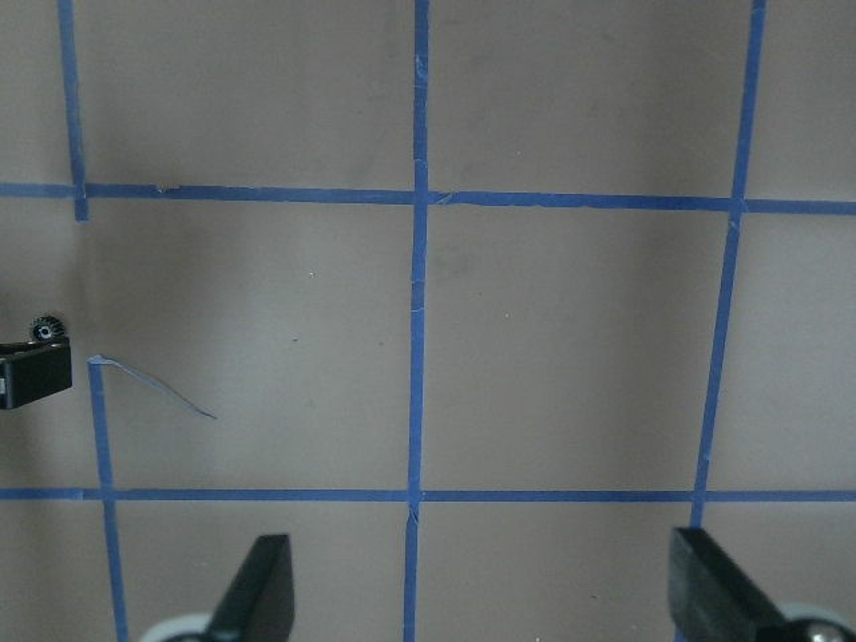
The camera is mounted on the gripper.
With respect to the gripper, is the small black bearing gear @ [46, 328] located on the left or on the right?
Left

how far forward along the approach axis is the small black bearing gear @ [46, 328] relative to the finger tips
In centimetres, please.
Approximately 30.8 cm

